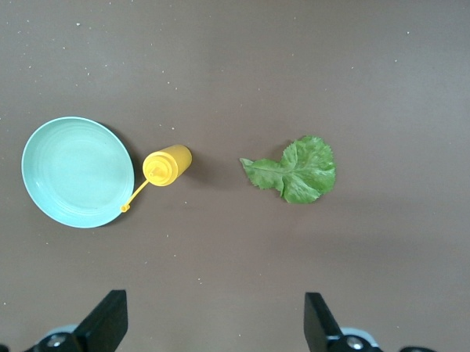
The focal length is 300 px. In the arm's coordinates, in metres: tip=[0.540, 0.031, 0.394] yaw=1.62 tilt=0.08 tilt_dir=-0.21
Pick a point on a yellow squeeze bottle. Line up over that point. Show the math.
Yellow squeeze bottle: pixel (166, 164)
Spot straight below the gripper: (234, 179)
Offset right in the image ~ -0.086 m
Offset up in the image ~ 0.046 m
Image right, in the arm's axes = (cos(yaw), sin(yaw)) = (cos(1.62), sin(1.62)) = (-0.049, 0.999)
Image up, in the arm's axes = (-sin(yaw), cos(yaw)) = (-0.999, -0.049)
Move = offset right * image right + offset up * image up = -0.086 * (-0.049, 0.999) + 0.046 * (-0.999, -0.049) = (-0.042, -0.088) m
Target = tip + move = (0.540, 0.031) + (-0.042, -0.088) = (0.498, -0.057) m
Length of the move = sqrt((-0.042)**2 + (-0.088)**2) = 0.098 m
Lined up before moving (within 0.02 m)? 0.098 >= 0.02, so no
